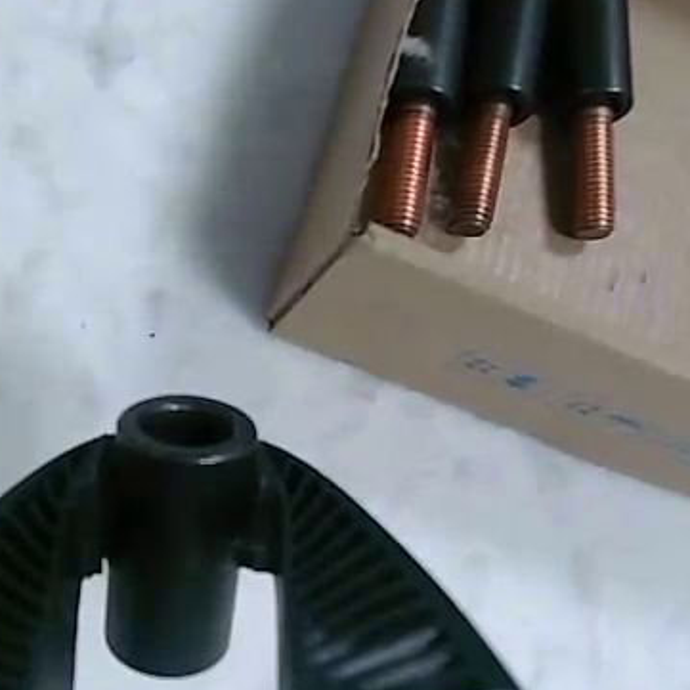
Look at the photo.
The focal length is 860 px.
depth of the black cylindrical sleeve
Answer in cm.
12.3 cm
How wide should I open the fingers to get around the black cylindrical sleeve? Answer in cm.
1.8 cm
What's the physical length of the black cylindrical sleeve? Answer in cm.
4.2 cm
